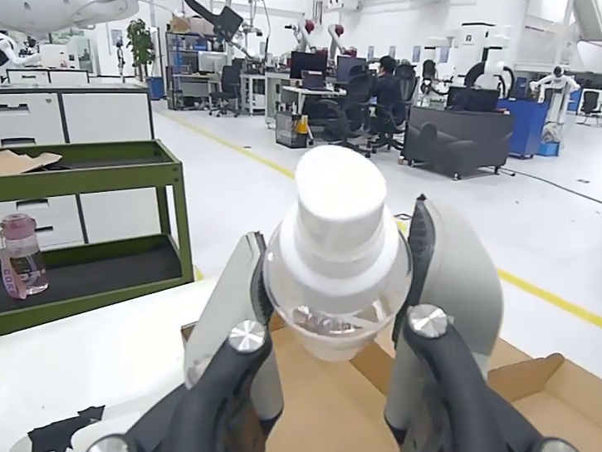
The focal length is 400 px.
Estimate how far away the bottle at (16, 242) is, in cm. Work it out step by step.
Actual span ≈ 21.4 cm
Opposite edges: (11, 214), (28, 296)
Span in pixels = √((28 − 11)² + (296 − 214)²) = 84 px
Distance from the camera = focal length × actual span / span in pixels = 400 × 21.4 / 84 = 101.9 cm
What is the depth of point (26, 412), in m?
0.497
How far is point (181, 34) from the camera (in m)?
5.548
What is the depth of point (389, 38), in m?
6.309
